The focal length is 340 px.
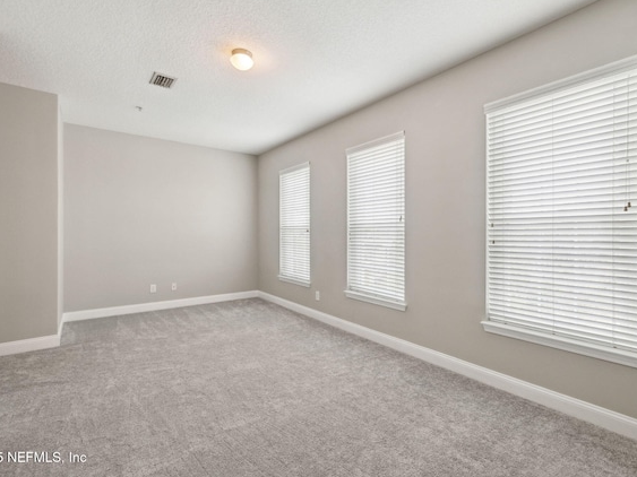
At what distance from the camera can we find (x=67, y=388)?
281cm

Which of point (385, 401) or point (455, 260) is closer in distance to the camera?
point (385, 401)

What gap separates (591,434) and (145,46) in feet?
14.0

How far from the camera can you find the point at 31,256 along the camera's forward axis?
3.71 metres

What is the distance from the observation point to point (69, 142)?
16.1 feet

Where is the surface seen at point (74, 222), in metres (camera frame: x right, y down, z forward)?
(-3.51, -0.24, 4.95)

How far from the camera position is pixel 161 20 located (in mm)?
2509

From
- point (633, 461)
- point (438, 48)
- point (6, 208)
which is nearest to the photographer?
point (633, 461)

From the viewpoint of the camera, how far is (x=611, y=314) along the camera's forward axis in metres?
2.14

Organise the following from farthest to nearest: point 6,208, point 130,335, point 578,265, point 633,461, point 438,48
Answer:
point 130,335
point 6,208
point 438,48
point 578,265
point 633,461

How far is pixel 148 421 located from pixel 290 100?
3.35 metres

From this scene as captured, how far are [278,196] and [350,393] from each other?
12.9 feet

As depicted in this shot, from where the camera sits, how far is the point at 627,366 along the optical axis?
81.7 inches

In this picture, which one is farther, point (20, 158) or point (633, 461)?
point (20, 158)

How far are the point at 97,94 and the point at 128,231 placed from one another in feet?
7.21

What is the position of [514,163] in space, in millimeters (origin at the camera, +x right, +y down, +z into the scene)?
(1528, -587, 2636)

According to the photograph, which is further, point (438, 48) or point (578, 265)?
point (438, 48)

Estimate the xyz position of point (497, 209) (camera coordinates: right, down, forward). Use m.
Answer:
(1.46, -0.23, 2.76)

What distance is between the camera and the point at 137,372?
10.2 ft

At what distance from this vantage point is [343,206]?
4.47 meters

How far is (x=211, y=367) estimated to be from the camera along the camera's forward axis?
10.6ft

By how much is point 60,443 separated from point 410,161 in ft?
11.5

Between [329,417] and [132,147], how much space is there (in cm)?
501
